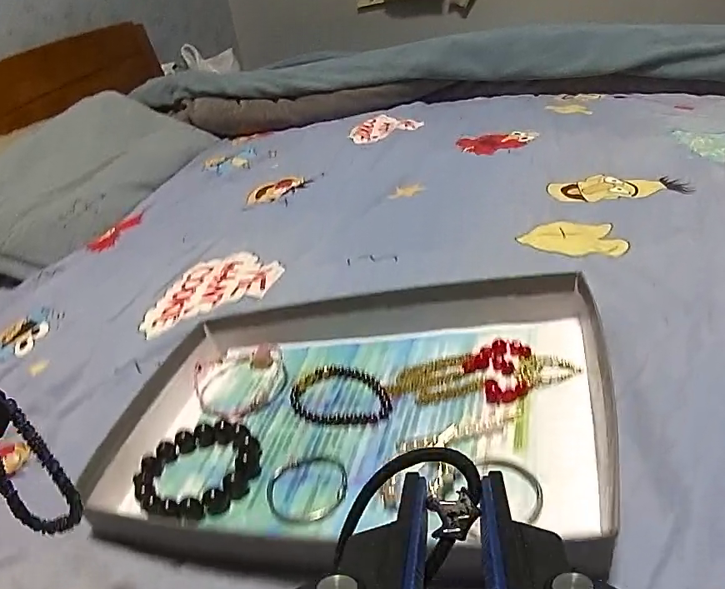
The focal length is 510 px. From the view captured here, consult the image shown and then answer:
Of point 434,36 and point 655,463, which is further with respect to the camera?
point 434,36

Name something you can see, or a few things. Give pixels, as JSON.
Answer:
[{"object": "black bead bracelet", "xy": [197, 471]}, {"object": "grey tray", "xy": [602, 406]}, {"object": "black cord bracelet", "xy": [364, 508]}]

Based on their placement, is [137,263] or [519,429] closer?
[519,429]

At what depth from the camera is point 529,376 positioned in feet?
0.916

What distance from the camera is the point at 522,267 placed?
0.395 m

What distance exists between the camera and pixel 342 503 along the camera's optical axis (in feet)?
0.791

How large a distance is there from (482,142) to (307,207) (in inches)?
11.63

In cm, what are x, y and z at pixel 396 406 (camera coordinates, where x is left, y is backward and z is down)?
(-1.9, -29.5, 6.5)

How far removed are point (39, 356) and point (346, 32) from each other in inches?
84.36

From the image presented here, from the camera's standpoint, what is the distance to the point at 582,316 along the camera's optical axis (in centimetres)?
29.5

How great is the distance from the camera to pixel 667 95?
88.2cm

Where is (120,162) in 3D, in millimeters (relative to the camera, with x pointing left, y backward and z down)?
(563, -1066, -316)

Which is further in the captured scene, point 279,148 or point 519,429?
point 279,148

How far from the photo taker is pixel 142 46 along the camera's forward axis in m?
1.662

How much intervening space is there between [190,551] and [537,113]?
89.2cm

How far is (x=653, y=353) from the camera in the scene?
0.262 metres

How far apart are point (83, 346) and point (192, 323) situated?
155mm

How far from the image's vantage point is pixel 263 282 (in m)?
0.506
